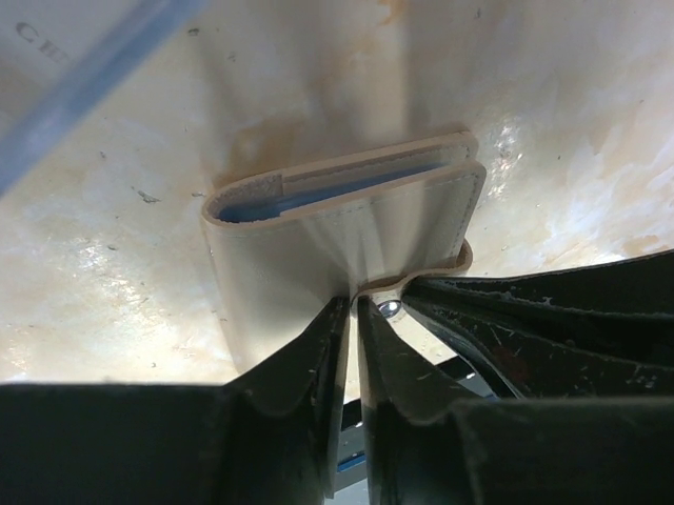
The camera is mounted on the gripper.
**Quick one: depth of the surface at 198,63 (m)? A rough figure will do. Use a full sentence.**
Measured from the camera, the surface at 198,63 is 0.09 m away.

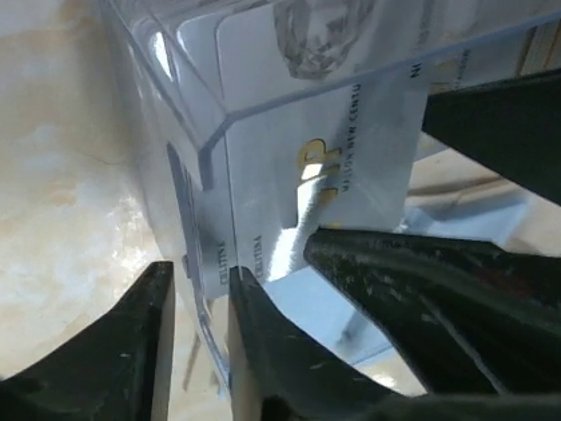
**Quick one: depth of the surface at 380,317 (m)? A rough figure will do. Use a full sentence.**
Measured from the camera, the surface at 380,317 is 0.15 m away.

